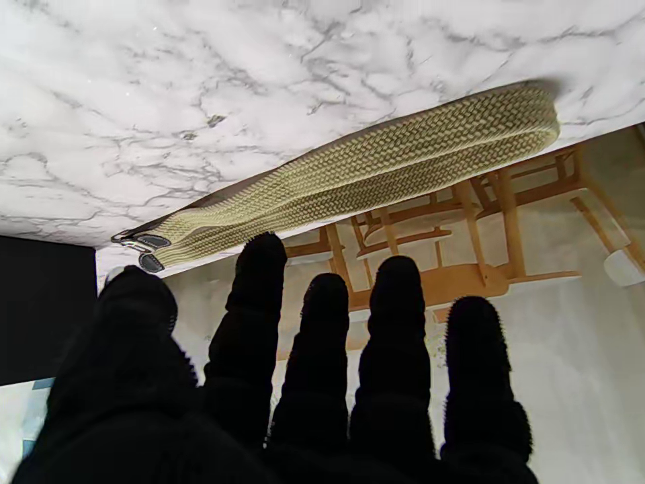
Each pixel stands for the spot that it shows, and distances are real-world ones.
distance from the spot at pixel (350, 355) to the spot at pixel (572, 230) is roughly 37.9 centimeters
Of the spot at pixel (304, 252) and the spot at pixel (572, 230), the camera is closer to the spot at pixel (572, 230).
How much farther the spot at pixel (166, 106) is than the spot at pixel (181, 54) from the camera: 3.4 centimeters.
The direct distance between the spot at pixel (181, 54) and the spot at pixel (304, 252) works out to 51.1 centimeters.
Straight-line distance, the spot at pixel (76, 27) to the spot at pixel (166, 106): 6.3 centimeters.
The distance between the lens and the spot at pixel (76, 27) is 15.2 centimeters.
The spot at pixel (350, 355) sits 59.9 centimeters from the camera.
